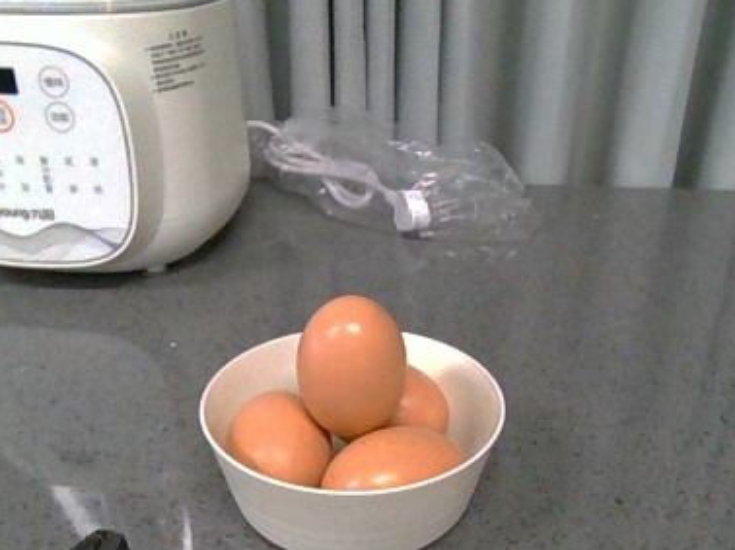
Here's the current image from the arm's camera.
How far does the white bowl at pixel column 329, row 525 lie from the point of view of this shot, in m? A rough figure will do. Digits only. 0.27
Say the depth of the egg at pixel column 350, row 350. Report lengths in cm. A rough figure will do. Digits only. 28
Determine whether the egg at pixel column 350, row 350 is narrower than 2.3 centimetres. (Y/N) N.
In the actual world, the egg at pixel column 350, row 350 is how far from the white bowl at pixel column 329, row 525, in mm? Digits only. 62
